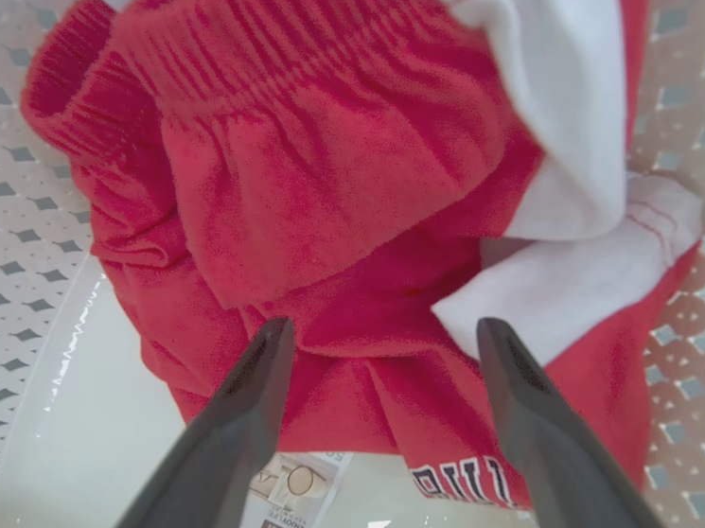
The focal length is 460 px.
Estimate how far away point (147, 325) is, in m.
0.15
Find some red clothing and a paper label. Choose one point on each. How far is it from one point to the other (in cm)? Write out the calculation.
Red clothing: at (322, 175), depth ≈ 8.1 cm
Paper label: at (287, 501), depth ≈ 18.5 cm
Difference across the image ≈ 10.9 cm
Depth difference = 18.5 − 8.1 = 10.4 cm
Distance = √(difference across the image² + depth difference²) = √(10.9² + 10.4²) = 15.1 cm
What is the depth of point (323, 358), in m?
0.13
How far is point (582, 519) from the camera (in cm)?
6.1
